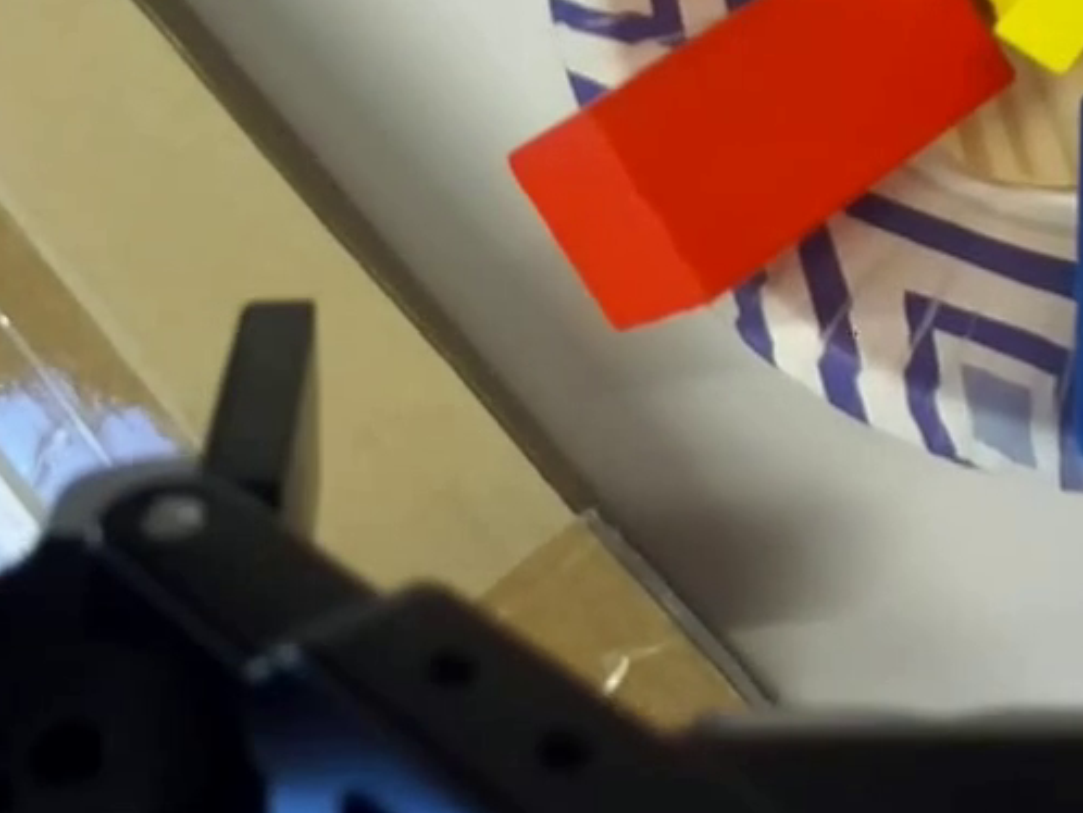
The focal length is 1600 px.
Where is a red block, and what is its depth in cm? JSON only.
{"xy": [703, 168], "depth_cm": 20.0}
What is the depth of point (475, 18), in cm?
28.6
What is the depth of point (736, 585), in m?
0.289
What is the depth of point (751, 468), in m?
0.281
